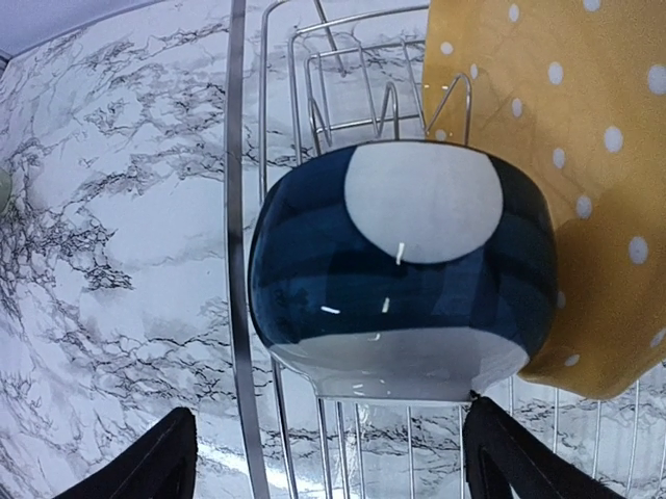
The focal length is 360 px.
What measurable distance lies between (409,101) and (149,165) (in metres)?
0.223

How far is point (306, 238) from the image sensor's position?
0.093 metres

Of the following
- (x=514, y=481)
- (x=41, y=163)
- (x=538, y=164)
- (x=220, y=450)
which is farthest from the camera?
(x=41, y=163)

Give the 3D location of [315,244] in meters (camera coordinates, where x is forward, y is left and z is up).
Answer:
(0.091, 0.002, 0.001)

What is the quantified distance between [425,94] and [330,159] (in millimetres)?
139

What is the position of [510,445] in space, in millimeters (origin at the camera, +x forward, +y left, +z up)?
(66, -42, -45)

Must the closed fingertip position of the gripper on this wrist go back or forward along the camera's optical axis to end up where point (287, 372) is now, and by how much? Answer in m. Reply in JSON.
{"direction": "forward", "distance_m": 0.137}

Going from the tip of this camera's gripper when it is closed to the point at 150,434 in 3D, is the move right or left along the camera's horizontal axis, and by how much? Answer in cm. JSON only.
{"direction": "left", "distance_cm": 4.5}

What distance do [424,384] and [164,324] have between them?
0.228 meters

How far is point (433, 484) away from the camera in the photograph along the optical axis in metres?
0.195

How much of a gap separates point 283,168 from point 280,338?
0.569ft

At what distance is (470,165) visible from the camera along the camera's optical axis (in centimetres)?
8.5

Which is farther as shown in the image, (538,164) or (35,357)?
(35,357)

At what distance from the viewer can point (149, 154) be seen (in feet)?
0.946

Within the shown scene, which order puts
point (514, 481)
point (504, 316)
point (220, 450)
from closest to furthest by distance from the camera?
point (514, 481) → point (504, 316) → point (220, 450)

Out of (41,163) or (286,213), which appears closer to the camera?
(286,213)

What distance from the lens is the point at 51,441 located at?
0.913 ft

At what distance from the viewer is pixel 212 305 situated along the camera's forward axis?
0.250 meters

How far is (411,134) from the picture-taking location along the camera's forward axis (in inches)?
9.21

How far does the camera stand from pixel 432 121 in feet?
0.664

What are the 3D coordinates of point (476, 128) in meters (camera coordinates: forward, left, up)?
(0.165, -0.077, 0.061)

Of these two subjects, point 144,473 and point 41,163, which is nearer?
point 144,473

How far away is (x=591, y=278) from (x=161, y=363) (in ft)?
0.920

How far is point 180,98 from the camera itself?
0.290 metres

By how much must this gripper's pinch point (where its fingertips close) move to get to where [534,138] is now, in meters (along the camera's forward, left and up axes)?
(0.026, -0.081, 0.094)

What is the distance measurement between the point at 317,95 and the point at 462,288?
21.9cm

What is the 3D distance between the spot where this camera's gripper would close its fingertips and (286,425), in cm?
15.1
